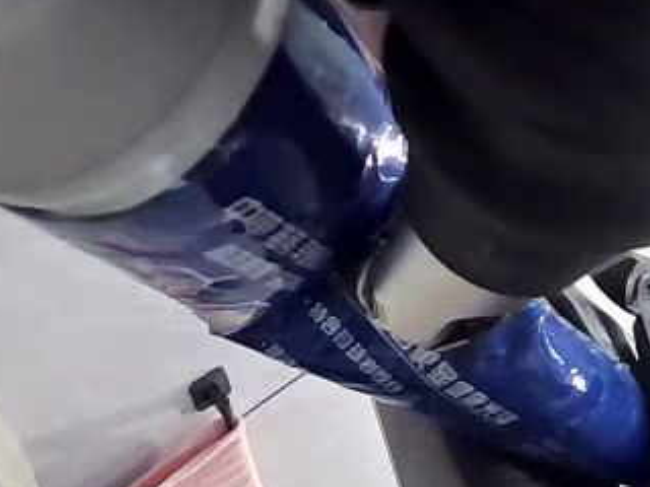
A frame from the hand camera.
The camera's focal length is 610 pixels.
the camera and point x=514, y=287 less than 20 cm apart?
Yep
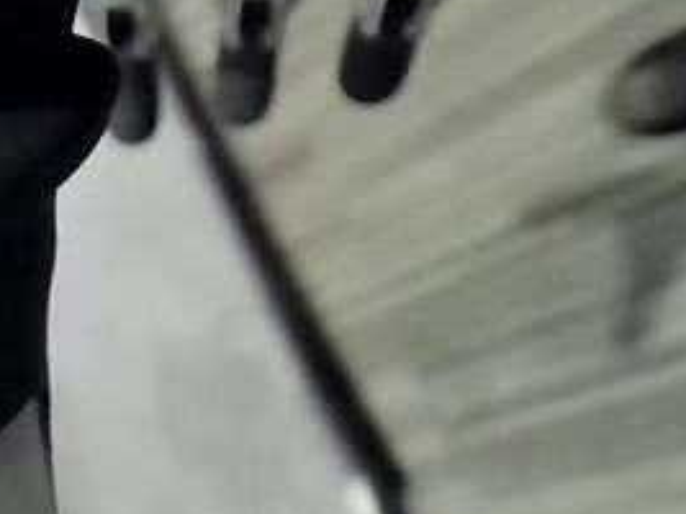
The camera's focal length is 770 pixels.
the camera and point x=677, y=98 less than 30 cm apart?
Nope
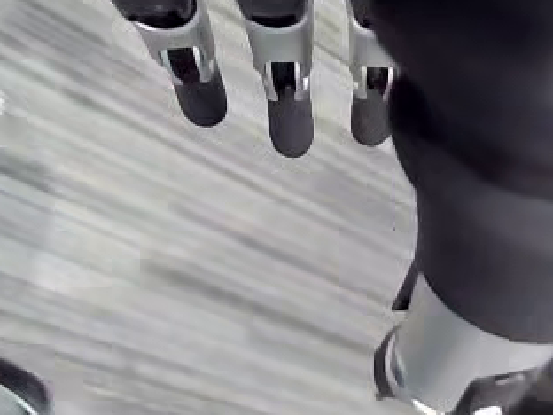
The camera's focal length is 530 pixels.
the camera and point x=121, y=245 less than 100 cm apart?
Yep
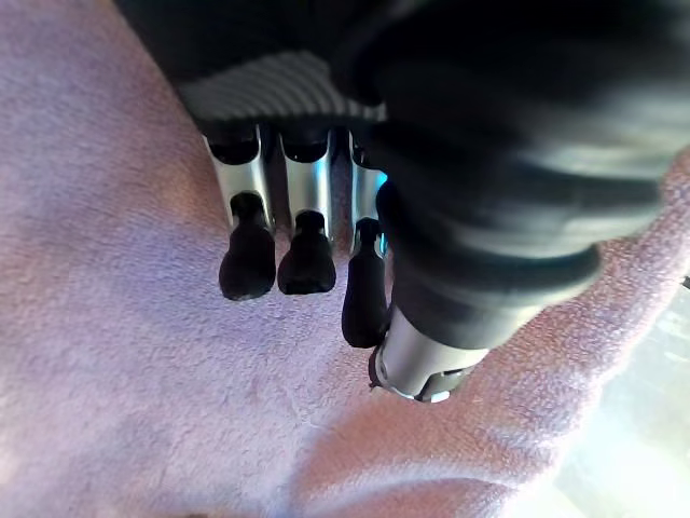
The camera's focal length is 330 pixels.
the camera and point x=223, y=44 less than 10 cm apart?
Yep
